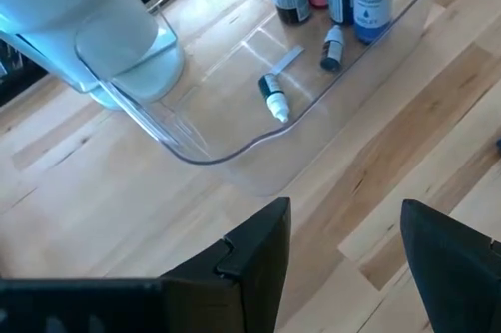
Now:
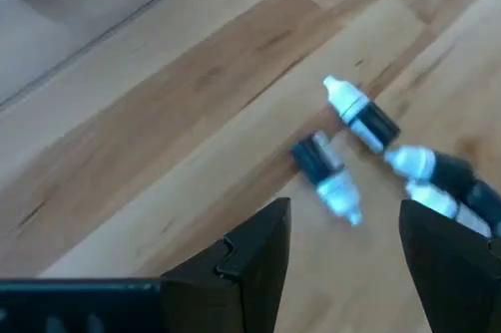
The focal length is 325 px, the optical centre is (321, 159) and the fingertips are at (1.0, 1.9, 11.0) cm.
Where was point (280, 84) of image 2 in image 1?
[479, 105]
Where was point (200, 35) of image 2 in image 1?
[422, 85]
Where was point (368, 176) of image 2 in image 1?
out of view
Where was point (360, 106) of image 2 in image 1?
out of view
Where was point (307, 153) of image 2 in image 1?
out of view
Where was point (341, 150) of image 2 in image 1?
out of view
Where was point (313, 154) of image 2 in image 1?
out of view
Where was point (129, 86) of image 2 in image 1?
[391, 117]
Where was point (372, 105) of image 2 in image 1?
out of view
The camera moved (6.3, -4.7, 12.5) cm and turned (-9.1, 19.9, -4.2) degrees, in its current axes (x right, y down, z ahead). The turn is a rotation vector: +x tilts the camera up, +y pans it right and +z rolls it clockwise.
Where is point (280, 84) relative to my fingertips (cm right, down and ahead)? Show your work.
In image 1: (479, 105)
Lens distortion: small
Corrected for the turn = (479, 105) rotated by (9.1, -19.9, 4.2) degrees = (363, 65)
Disparity in x = 363 - 280 = 83 px
Pixels from centre = 363 - 321 = 42 px
Depth = (focal length × move right - pixels from centre × move ahead) / disparity = (325 × 6.3 - 42 × 12.5) / 83 = (2047.5 - 525) / 83 = 1522.5 / 83 = 18.3 cm
Right of the camera = (x - centre x) × depth / focal length = (280 - 321) × 18.3 / 325 = -2.3 cm
Down from the camera = (y - centre y) × depth / focal length = (84 - 159) × 18.3 / 325 = -4.2 cm
Offset = (right, down, depth) - fingertips = (-2.3, -4.2, 18.3) - (1.0, 1.9, 11.0) = (-3.3, -6.1, 7.3) cm
If I closed now, would that point be between the fingertips? no
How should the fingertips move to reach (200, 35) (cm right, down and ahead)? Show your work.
In image 1: (422, 85)
Lens distortion: small
Corrected for the turn = (422, 85) rotated by (9.1, -19.9, 4.2) degrees = (315, 36)
Disparity in x = 315 - 200 = 115 px
Pixels from centre = 315 - 321 = -6 px
Depth = (focal length × move right - pixels from centre × move ahead) / disparity = (325 × 6.3 - (-6) × 12.5) / 115 = (2047.5 - (-75)) / 115 = 2122.5 / 115 = 18.5 cm
Right of the camera ≈ -7.0 cm
Down from the camera ≈ -7.1 cm
Offset = (right, down, depth) - fingertips = (-7.0, -7.1, 18.5) - (1.0, 1.9, 11.0) = (-8.0, -9.0, 7.5) cm
If I closed now, would that point be between the fingertips? no
